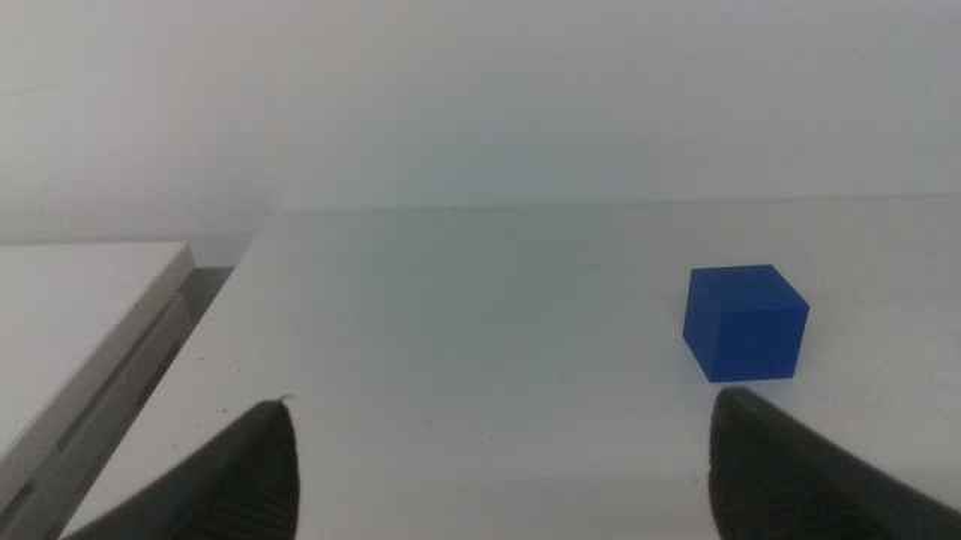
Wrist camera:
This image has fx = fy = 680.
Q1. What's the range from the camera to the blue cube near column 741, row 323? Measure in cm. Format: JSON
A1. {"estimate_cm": 38.1}

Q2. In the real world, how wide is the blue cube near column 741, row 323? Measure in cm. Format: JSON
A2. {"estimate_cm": 7.1}

